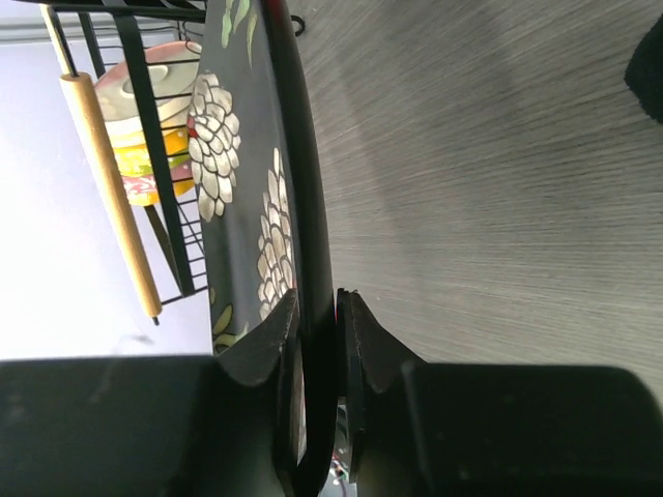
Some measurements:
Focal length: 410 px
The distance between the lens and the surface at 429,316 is 13 inches.
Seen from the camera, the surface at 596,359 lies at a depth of 8 inches.
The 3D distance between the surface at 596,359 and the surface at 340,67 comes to 11 inches.
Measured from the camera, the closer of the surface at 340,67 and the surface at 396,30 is the surface at 396,30.
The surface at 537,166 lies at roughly 8 inches from the camera.
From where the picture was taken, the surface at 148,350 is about 33 inches away.
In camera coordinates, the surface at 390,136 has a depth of 12 inches.
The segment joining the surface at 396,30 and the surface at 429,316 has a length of 8 inches.
